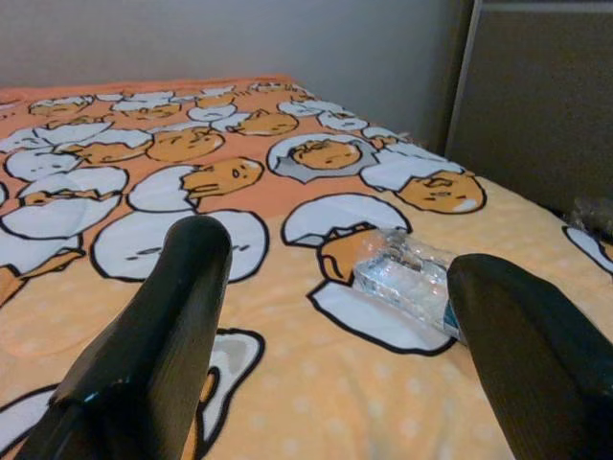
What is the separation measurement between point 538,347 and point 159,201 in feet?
1.607

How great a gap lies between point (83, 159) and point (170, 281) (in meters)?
0.654

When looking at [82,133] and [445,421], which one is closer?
[445,421]

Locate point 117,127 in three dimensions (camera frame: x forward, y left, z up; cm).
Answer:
(76.3, 37.6, 19.8)

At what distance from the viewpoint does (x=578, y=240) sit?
417 mm

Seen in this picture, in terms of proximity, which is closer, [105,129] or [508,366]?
[508,366]

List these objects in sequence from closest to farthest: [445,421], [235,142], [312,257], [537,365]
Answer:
[537,365], [445,421], [312,257], [235,142]

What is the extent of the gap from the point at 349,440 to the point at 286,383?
0.180 ft

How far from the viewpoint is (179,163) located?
0.615 m

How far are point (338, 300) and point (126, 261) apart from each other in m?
0.216

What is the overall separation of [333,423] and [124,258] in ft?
0.877

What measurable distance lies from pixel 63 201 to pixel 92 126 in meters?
0.332

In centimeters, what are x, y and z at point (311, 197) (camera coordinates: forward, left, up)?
(49.5, -0.3, 3.9)

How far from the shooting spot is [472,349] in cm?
9.4

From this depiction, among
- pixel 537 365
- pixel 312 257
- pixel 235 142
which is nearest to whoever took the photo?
pixel 537 365

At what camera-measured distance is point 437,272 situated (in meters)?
0.360

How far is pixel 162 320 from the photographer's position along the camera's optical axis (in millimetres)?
65

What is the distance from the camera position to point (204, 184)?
53.8 centimetres

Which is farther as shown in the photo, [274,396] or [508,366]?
[274,396]

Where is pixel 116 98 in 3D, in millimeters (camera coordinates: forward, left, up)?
(941, 467, 317)

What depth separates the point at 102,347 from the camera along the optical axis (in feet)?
0.202

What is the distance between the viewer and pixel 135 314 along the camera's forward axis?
66mm

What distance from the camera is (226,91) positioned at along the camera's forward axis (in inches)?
39.25
